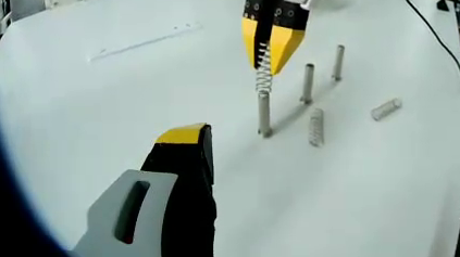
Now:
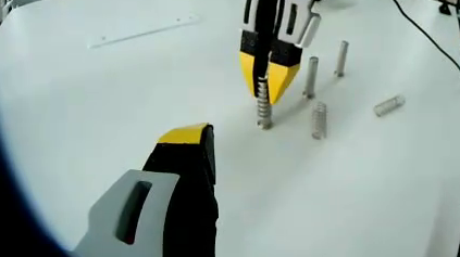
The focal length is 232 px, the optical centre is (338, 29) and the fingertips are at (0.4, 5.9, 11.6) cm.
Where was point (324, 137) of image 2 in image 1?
[322, 144]
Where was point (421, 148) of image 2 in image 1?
[419, 150]
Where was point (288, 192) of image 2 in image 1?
[289, 199]
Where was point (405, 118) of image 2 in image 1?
[402, 121]
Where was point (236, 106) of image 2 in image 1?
[236, 118]
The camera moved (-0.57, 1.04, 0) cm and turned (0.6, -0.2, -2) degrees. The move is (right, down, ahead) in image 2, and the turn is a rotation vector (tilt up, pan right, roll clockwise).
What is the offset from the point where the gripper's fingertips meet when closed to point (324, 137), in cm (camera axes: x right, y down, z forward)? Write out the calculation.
In image 1: (322, 144)
Lens distortion: too large to triangulate
Depth by eye ≈ 23.1 cm
Right of the camera ≈ -1.6 cm
Down from the camera ≈ 11.8 cm
From the fingertips = (right, down, depth) − fingertips = (-1.6, 11.8, 23.1) − (0.4, 5.9, 11.6) = (-2.0, 5.9, 11.5) cm
Between the fingers? no
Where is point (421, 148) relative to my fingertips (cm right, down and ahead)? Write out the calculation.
In image 1: (419, 150)
Lens distortion: too large to triangulate
Depth by eye ≈ 23.3 cm
Right of the camera ≈ 9.7 cm
Down from the camera ≈ 14.0 cm
From the fingertips = (right, down, depth) − fingertips = (9.7, 14.0, 23.3) − (0.4, 5.9, 11.6) = (9.3, 8.1, 11.7) cm
Between the fingers? no
